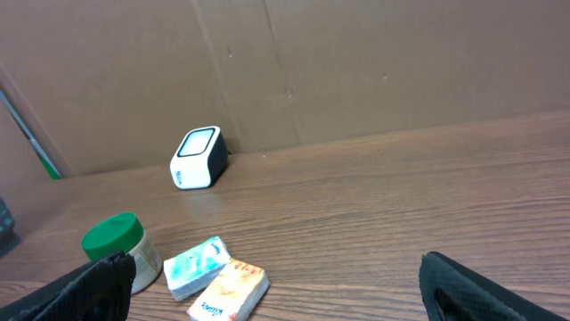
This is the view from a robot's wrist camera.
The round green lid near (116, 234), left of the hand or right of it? left
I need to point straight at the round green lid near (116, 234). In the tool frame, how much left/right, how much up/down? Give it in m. left: 0.200; down: 0.153
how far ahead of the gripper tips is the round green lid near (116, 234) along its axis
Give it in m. 0.200
